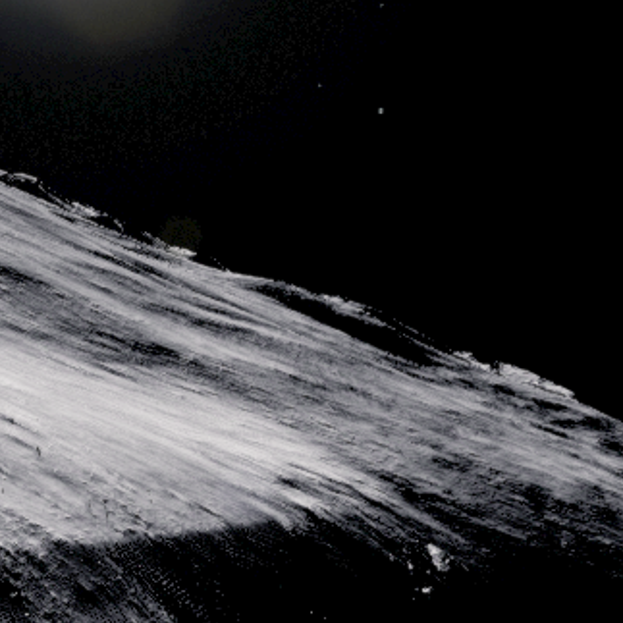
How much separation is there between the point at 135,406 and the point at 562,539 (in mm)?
33414

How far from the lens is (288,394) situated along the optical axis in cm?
5168

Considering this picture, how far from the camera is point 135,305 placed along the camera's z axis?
215 ft

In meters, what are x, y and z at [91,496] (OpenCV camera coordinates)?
(-3.56, 3.01, 9.36)

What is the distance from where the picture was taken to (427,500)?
37841 millimetres

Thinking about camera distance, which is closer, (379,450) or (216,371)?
(379,450)

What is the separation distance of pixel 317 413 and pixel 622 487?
50162 millimetres

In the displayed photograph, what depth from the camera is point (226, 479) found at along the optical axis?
1807cm

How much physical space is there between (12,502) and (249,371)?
4820 cm

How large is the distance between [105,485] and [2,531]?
4202 mm

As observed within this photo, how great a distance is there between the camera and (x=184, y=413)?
30.2 m

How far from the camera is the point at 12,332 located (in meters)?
31.6

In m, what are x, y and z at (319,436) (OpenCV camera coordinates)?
(0.28, 8.35, 40.61)

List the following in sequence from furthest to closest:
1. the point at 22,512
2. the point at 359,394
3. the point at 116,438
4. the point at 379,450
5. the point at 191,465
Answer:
the point at 359,394
the point at 379,450
the point at 191,465
the point at 116,438
the point at 22,512

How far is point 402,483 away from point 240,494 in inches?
934

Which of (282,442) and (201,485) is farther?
(282,442)

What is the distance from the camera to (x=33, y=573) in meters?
6.09

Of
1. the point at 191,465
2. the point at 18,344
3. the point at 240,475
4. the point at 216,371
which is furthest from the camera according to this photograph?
the point at 216,371

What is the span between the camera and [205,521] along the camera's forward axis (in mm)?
12131

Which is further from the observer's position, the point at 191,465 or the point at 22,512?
the point at 191,465

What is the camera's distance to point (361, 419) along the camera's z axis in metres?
54.6

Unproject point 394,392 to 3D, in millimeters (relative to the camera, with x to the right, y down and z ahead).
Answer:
(9933, 10643, 80846)

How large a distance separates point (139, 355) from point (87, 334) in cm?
392
